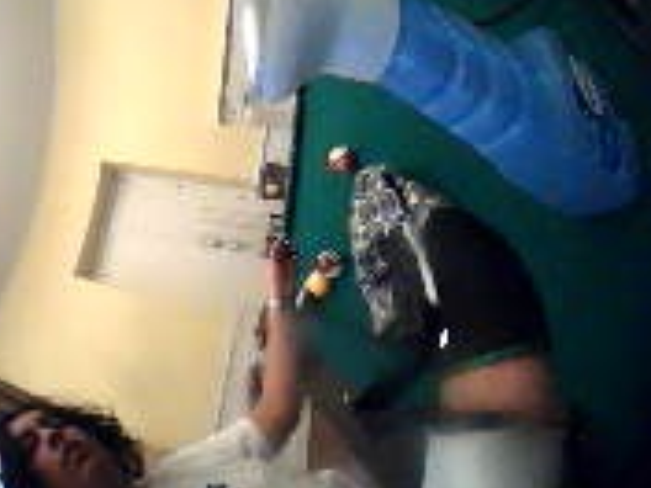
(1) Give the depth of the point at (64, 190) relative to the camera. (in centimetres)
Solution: 254.9
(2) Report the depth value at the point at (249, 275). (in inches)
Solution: 124.2
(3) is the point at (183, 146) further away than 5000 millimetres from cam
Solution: nope
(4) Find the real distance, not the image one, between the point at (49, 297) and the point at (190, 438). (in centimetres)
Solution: 211.4
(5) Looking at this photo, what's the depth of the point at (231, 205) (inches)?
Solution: 128.3
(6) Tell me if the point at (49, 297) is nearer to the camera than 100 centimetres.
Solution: nope
